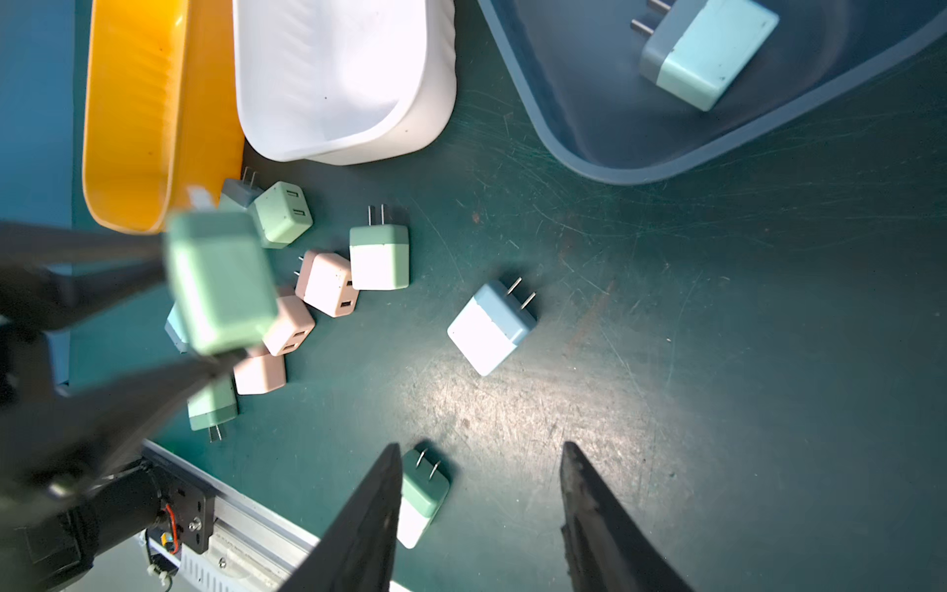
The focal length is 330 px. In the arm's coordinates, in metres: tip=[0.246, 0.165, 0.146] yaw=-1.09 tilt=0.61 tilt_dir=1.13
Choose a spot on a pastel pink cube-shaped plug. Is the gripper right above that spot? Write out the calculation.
Pastel pink cube-shaped plug: pixel (323, 286)
Going straight down, the gripper lands at: (561, 367)
Gap right in the image: about -0.185 m
Gap up in the image: about 0.048 m
Image right, in the arm's axes = (cos(yaw), sin(yaw)) = (cos(-1.09), sin(-1.09)) = (0.462, -0.887)
Image up, in the arm's axes = (-sin(yaw), cos(yaw)) = (0.887, 0.462)
Move = gap right * image right + gap up * image up = -0.185 * (0.462, -0.887) + 0.048 * (0.887, 0.462) = (-0.043, 0.186) m
Goal = tip + move = (0.246, 0.165) + (-0.043, 0.186) = (0.203, 0.351) m
Length of the move = sqrt((-0.043)^2 + 0.186^2) = 0.191 m
Lined up (within 0.02 m)? 0.191 >= 0.02, so no
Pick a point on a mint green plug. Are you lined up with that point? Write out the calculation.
Mint green plug: pixel (281, 214)
Going straight down, the gripper lands at: (561, 367)
Gap right in the image: about -0.235 m
Gap up in the image: about 0.106 m
Image right, in the arm's axes = (cos(yaw), sin(yaw)) = (cos(-1.09), sin(-1.09)) = (0.462, -0.887)
Image up, in the arm's axes = (-sin(yaw), cos(yaw)) = (0.887, 0.462)
Move = gap right * image right + gap up * image up = -0.235 * (0.462, -0.887) + 0.106 * (0.887, 0.462) = (-0.015, 0.257) m
Goal = tip + move = (0.246, 0.165) + (-0.015, 0.257) = (0.231, 0.422) m
Length of the move = sqrt((-0.015)^2 + 0.257^2) = 0.257 m
Lined up (within 0.02 m)? 0.257 >= 0.02, so no
